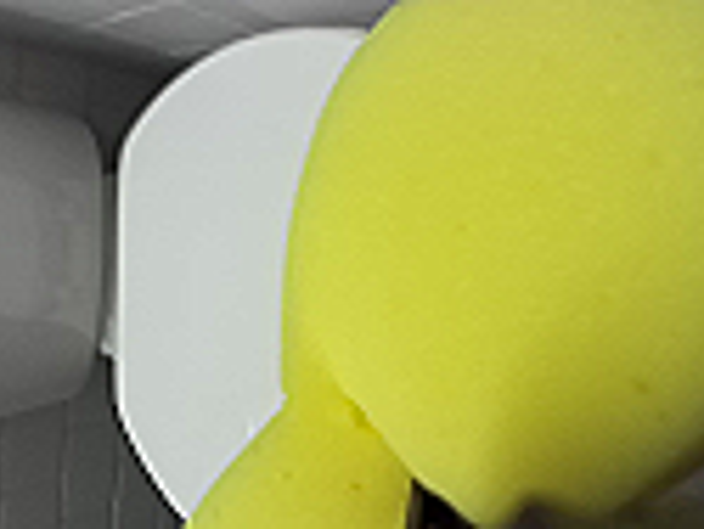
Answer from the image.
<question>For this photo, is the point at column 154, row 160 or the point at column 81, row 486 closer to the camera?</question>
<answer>The point at column 154, row 160.</answer>
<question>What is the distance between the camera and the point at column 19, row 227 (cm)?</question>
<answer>44.8 centimeters.</answer>
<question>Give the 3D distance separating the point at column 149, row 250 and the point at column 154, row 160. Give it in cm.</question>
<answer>8.5 centimeters.</answer>
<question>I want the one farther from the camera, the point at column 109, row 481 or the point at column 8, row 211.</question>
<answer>The point at column 109, row 481.</answer>
